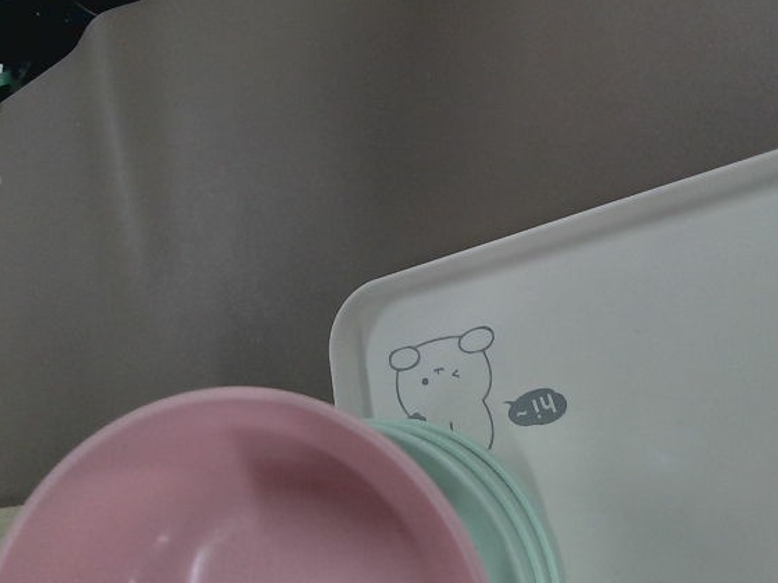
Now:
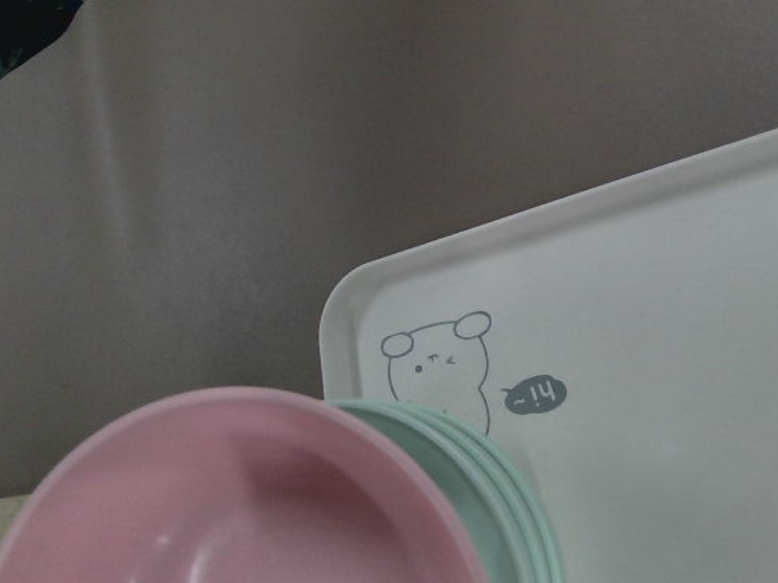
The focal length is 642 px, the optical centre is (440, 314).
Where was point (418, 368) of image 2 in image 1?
[425, 381]
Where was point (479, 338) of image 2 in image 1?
[483, 352]
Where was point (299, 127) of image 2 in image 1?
[305, 144]
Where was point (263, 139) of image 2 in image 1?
[270, 156]
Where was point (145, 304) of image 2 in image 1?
[160, 316]
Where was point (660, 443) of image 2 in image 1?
[656, 454]
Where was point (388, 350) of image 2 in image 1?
[396, 363]
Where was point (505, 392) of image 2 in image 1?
[508, 404]
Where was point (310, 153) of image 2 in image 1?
[317, 170]
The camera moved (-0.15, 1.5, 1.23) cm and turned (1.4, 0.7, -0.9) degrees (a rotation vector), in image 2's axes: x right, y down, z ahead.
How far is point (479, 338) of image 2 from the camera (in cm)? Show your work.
Same point in image 1: (483, 352)
Lens distortion: small
With the camera's turn undone = (483, 352) rotated by (-1.4, -0.7, 0.9) degrees = (474, 368)
Shift in y = 368 − 338 = 30 px
Pixels from centre = 368 − 314 = 54 px
Depth = (focal length × move down − pixels from centre × move ahead) / shift = (642 × 1.5 − 54 × 1.23) / 30 = (963 − 66.42) / 30 = 896.58 / 30 = 29.9 cm
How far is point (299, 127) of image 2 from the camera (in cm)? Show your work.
Same point in image 1: (305, 144)
Lens distortion: small
With the camera's turn undone = (305, 144) rotated by (-1.4, -0.7, 0.9) degrees = (300, 158)
Shift in y = 158 − 127 = 31 px
Pixels from centre = 158 − 314 = -156 px
Depth = (focal length × move down − pixels from centre × move ahead) / shift = (642 × 1.5 − (-156) × 1.23) / 31 = (963 − (-191.88)) / 31 = 1154.88 / 31 = 37.3 cm
